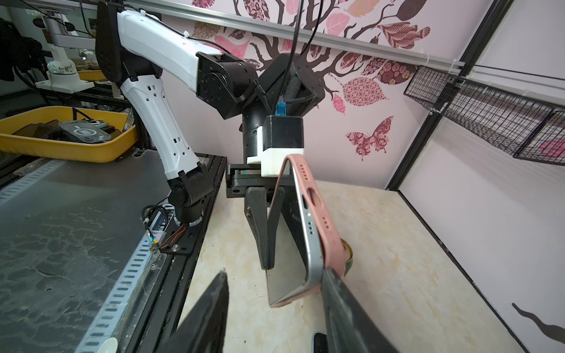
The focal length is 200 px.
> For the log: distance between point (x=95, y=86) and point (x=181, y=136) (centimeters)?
approx. 105.6 cm
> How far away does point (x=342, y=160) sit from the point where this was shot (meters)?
approx. 0.821 m
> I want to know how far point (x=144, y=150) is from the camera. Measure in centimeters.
approx. 72.4 cm
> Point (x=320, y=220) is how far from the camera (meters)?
approx. 0.099 m
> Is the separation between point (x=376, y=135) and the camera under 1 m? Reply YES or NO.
YES
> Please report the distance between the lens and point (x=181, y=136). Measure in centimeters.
approx. 42.8 cm
